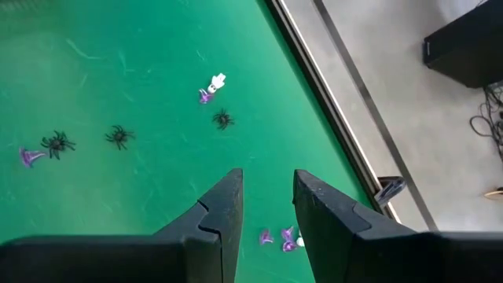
Centering the tool tip on the small purple trinket located at (30, 156) calls for a sideways translation of twenty-six centimetres to the left.
The arm's lateral step to align the jaws with the black spider located at (58, 142) is twenty-four centimetres to the left.
Projected onto the approach axis, the distance from the fingertips to the small purple trinket located at (30, 156) comes to seventeen centimetres.
From the lens, the black spider located at (58, 142) is about thirty-one centimetres away.
